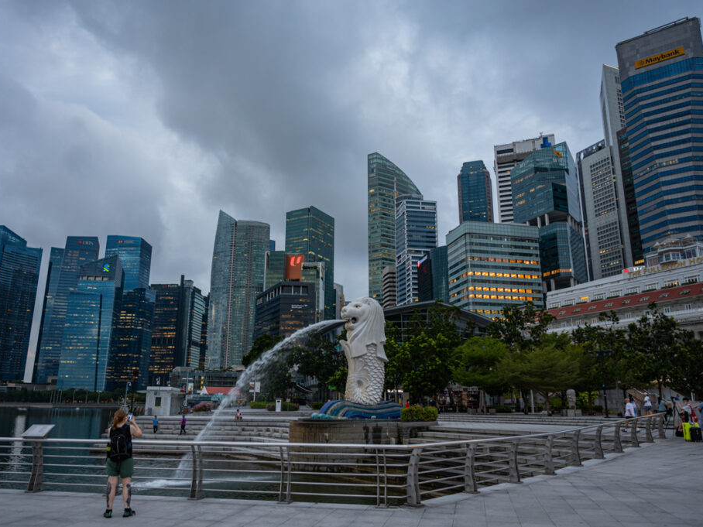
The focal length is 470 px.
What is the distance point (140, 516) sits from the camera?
7.77 m

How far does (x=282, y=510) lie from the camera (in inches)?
322

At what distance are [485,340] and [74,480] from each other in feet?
121

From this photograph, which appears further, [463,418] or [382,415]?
[463,418]

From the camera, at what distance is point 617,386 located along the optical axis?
139 feet

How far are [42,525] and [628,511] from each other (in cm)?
939

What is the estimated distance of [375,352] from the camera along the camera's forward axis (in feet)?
90.9

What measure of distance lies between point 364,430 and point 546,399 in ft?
74.1

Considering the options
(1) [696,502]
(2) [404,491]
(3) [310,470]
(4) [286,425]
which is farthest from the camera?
(4) [286,425]

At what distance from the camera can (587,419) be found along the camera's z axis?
32.4 meters

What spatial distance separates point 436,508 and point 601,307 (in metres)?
80.9

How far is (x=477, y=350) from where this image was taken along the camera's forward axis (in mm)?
45023

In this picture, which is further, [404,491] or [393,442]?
[393,442]

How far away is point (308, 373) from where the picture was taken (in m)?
67.0

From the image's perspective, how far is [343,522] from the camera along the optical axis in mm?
7293

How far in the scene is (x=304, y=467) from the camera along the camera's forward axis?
2339 centimetres

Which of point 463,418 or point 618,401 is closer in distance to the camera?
point 463,418

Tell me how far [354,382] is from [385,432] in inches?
139

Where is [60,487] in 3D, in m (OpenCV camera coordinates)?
(-14.40, 11.07, 23.33)

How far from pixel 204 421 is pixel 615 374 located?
35105 mm

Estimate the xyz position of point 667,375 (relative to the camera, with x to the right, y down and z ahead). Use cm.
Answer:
(2948, 1050, 4433)

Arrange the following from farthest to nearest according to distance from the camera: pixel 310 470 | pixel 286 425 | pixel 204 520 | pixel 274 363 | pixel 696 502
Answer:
pixel 274 363 > pixel 286 425 > pixel 310 470 > pixel 696 502 > pixel 204 520

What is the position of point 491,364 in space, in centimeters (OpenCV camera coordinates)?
(1321, 955, 4487)
